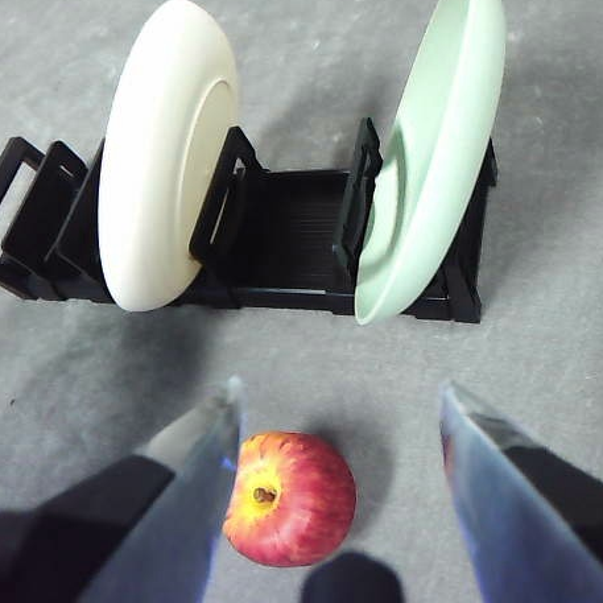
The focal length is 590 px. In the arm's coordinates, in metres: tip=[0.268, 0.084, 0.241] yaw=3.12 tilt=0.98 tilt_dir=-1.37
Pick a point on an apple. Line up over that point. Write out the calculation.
Apple: at (290, 499)
Where the gripper would land: (468, 558)
Error right in the picture ≈ -0.079 m
Error up in the picture ≈ 0.021 m
Picture right, in the arm's axes = (cos(yaw), sin(yaw)) = (cos(3.12), sin(3.12)) = (-1.000, 0.022)
Picture up, in the arm's axes = (-sin(yaw), cos(yaw)) = (-0.022, -1.000)
Move = error right · picture right + error up · picture up = -0.079 · (-1.000, 0.022) + 0.021 · (-0.022, -1.000) = (0.079, -0.023) m
Goal = tip + move = (0.268, 0.084) + (0.079, -0.023) = (0.347, 0.061) m
Distance to move = √(0.079² + (-0.023)²) = 0.082 m
Lined up to begin with (within 0.02 m)? 0.082 ≥ 0.02, so no
